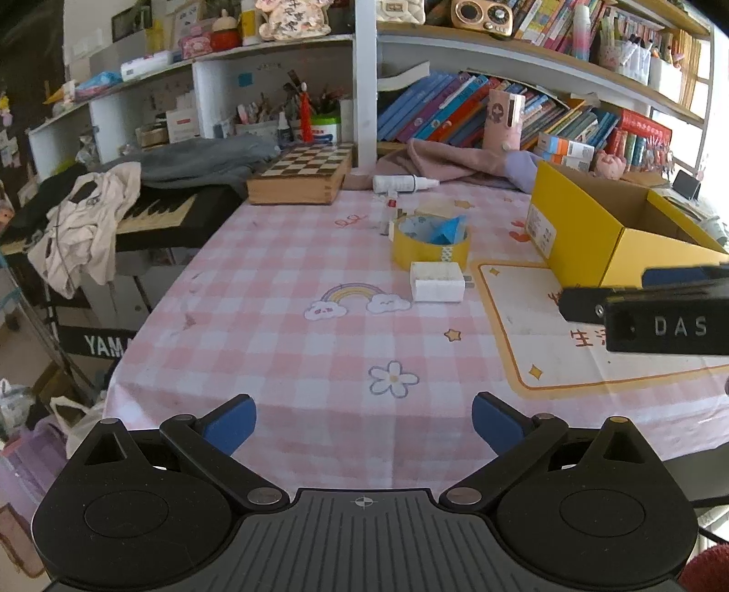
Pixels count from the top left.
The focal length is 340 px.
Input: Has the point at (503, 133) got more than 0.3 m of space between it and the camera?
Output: yes
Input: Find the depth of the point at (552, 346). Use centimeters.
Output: 30.4 cm
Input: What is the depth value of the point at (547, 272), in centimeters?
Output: 40.3 cm
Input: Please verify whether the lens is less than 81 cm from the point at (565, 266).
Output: yes
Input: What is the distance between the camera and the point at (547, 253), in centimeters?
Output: 41.7 cm
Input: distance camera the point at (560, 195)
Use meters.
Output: 0.372 m
